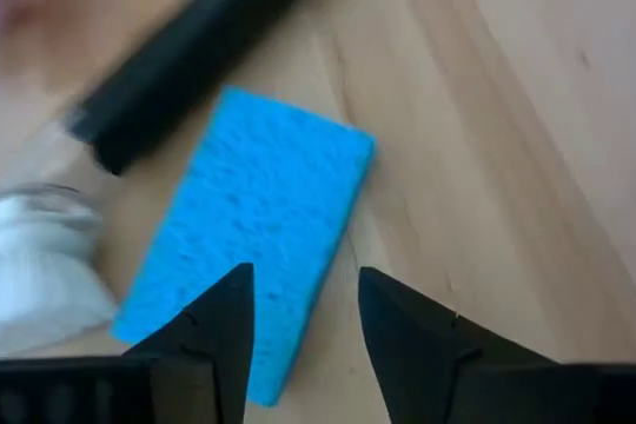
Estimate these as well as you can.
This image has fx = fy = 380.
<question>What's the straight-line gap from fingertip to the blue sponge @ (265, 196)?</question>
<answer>4.0 cm</answer>
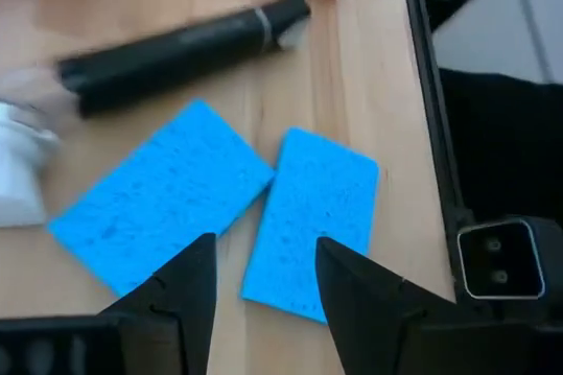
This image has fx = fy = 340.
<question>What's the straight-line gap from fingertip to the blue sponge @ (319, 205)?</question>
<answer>9.2 cm</answer>
